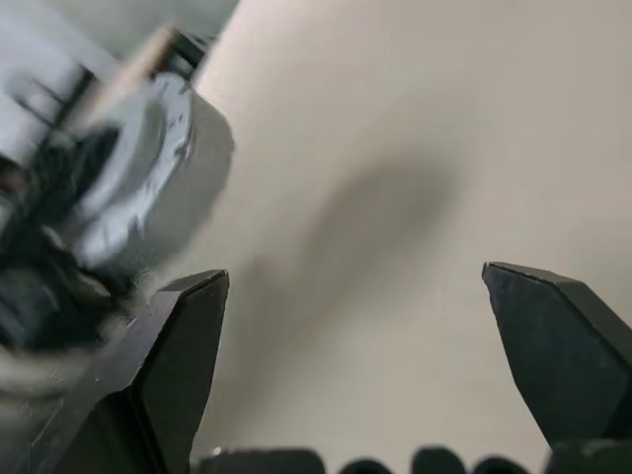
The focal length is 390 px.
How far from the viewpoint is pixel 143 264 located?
16.4 cm

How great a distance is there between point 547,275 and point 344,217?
165 millimetres

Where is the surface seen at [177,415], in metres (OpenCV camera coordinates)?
(-0.024, 0.032, 0.068)

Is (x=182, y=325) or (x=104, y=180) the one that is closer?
(x=182, y=325)

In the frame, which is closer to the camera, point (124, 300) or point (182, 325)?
point (182, 325)

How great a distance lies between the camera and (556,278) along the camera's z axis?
0.265ft

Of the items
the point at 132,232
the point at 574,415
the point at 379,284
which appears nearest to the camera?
the point at 574,415

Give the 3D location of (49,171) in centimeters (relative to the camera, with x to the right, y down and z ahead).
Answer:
(-11.4, -2.8, 16.8)

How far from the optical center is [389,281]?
19.8 cm

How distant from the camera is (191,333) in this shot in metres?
0.076

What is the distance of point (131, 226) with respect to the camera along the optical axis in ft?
0.484

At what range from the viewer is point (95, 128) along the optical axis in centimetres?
17.5

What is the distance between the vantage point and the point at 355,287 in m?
0.212

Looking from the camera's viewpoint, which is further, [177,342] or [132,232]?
[132,232]

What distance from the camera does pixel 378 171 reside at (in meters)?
0.245

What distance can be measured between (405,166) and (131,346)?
197 mm

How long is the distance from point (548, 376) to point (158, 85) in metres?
0.178

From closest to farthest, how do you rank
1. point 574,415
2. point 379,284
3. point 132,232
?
point 574,415, point 132,232, point 379,284

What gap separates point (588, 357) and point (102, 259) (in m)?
0.162

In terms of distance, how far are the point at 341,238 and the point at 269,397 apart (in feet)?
0.328

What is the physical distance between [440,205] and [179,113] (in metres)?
0.131

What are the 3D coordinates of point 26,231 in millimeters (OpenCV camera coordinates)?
(-124, -2, 168)

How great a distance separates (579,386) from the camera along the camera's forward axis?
0.068m
